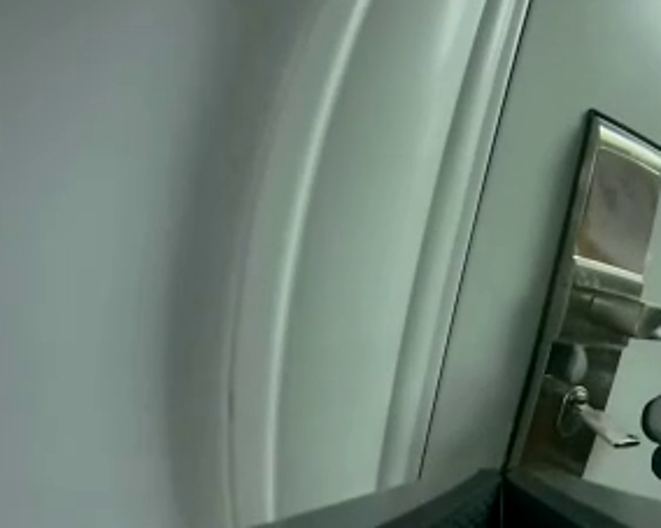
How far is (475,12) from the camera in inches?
6.59

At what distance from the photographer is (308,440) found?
18.0cm

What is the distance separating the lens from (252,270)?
6.63 inches

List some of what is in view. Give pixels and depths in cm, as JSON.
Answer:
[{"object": "key", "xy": [592, 422], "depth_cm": 17.2}]

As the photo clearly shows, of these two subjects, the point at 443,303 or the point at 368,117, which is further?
the point at 443,303

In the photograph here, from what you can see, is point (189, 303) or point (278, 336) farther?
point (189, 303)

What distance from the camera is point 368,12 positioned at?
0.513 feet

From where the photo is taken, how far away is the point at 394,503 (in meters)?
0.08

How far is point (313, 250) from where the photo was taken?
0.17 m

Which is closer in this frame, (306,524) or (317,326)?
(306,524)

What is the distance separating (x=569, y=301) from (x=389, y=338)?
0.11 m

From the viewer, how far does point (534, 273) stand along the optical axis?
18.6cm

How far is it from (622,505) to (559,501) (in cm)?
1.6

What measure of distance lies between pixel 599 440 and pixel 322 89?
0.29m

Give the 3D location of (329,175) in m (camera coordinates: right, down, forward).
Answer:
(-0.002, -0.040, 0.166)

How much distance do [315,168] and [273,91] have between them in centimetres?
4.9

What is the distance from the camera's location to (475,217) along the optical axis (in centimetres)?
18.7

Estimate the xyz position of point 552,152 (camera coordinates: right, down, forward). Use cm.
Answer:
(12.8, -7.3, 18.0)
